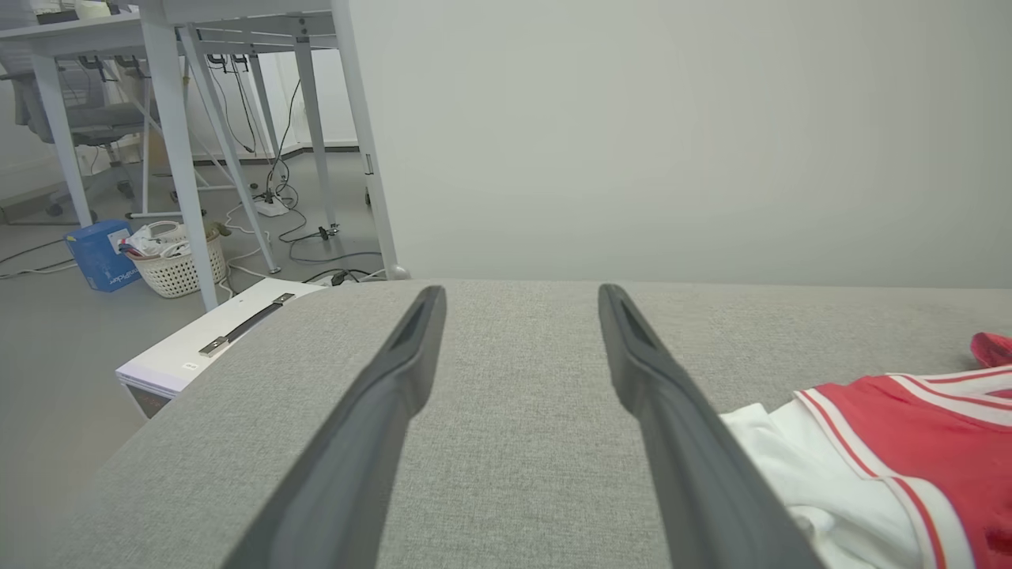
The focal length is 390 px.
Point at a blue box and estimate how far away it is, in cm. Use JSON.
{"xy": [111, 271], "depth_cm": 118.1}
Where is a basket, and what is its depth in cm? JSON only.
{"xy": [170, 273], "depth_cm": 111.4}
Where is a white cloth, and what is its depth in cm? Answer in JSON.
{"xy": [844, 508], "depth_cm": 18.8}
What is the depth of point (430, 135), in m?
0.60
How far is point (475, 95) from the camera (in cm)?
56.5
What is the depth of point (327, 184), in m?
1.49
